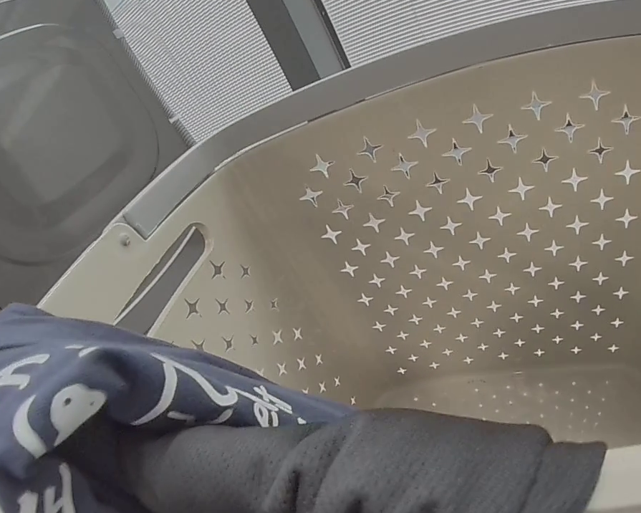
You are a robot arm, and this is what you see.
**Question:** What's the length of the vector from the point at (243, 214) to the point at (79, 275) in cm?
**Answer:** 14.0 centimetres

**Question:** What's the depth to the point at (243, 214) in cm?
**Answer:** 30.2 centimetres

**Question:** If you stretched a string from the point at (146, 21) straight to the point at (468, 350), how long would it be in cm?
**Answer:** 100.6 centimetres

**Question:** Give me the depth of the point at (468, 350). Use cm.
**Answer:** 37.7 centimetres

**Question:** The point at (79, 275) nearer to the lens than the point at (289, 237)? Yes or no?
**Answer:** yes

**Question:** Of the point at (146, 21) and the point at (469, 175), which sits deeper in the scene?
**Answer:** the point at (146, 21)

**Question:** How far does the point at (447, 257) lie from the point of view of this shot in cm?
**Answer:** 31.4 centimetres

